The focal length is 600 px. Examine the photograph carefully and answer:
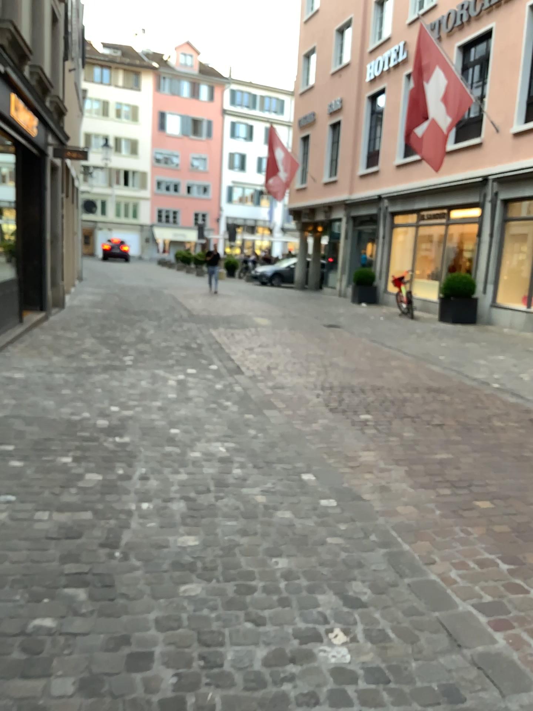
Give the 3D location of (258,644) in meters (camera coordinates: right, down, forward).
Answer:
(-0.03, 1.02, 2.06)

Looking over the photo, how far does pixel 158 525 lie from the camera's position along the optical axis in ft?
9.57

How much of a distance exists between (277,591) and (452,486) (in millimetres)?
1665

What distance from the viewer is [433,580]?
2.56m

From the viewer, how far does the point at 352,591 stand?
2441mm

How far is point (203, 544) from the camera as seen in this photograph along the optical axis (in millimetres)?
2748

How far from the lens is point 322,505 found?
3314 millimetres

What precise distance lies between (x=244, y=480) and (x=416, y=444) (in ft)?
5.00

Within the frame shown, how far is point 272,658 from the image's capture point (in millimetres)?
1992

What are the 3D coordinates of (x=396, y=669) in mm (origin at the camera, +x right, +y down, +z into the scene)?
(441, 1079, 2004)

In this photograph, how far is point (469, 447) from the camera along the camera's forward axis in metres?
4.41

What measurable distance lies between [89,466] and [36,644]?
5.56 feet

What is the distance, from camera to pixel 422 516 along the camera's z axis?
3205mm

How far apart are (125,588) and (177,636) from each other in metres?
0.37

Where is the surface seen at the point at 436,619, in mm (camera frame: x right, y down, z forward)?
(655, 1043, 2295)

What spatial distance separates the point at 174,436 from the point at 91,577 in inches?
76.8

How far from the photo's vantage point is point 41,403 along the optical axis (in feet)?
16.0
